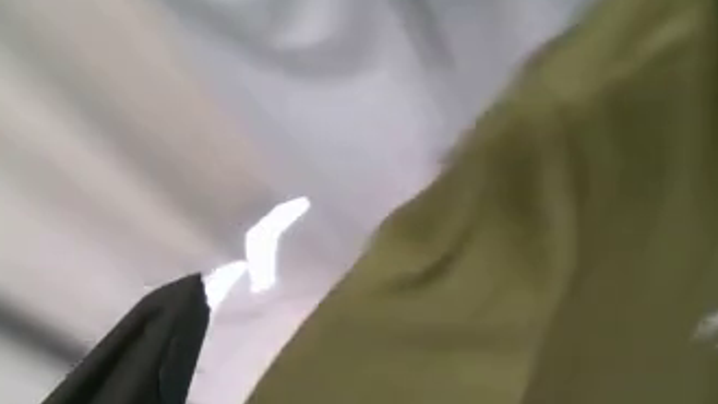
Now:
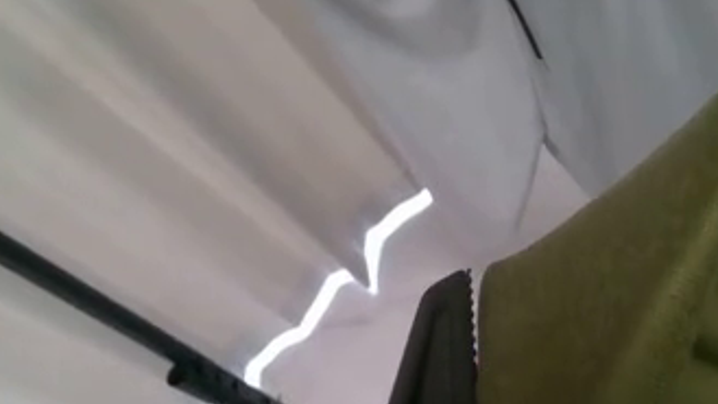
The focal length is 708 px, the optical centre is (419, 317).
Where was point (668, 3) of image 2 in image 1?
[548, 31]
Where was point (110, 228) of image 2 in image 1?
out of view
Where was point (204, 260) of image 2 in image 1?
[84, 256]
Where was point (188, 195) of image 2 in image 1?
[67, 189]
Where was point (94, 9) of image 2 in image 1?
out of view
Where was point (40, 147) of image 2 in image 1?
out of view
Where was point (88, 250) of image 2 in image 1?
out of view
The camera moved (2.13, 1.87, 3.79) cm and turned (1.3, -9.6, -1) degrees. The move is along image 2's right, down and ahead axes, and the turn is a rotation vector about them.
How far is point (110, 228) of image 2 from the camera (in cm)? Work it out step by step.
Match in image 1: out of view, so can't triangulate
Depth by eye ≈ 124.9 cm
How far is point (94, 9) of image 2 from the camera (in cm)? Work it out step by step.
Match in image 1: out of view, so can't triangulate
Depth by eye ≈ 105.7 cm
